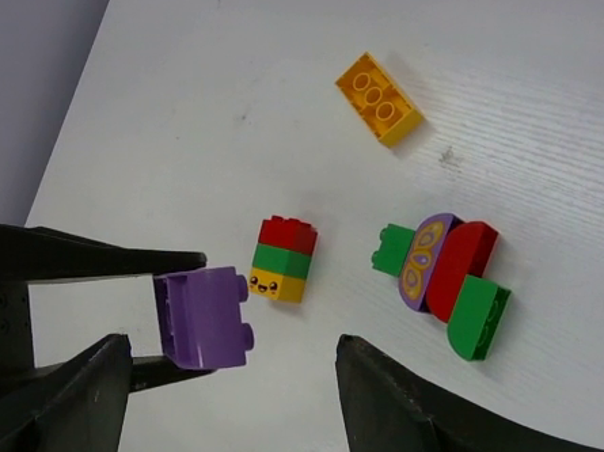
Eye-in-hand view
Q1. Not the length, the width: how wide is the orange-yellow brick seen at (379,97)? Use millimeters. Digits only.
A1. 31

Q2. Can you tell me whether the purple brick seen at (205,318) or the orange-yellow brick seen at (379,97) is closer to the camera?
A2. purple brick

